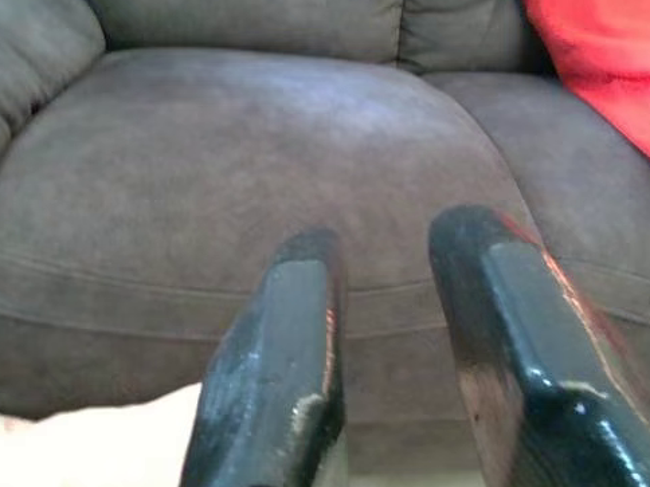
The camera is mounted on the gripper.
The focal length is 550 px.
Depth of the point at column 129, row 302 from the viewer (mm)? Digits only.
395
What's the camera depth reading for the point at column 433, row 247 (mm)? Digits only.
94
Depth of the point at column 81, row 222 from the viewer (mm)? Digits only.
396
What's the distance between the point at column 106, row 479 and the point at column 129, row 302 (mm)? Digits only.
124
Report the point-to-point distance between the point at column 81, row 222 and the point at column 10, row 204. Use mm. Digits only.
53
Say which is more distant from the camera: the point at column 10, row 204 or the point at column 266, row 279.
point at column 10, row 204
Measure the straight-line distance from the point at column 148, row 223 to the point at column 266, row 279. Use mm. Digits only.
356
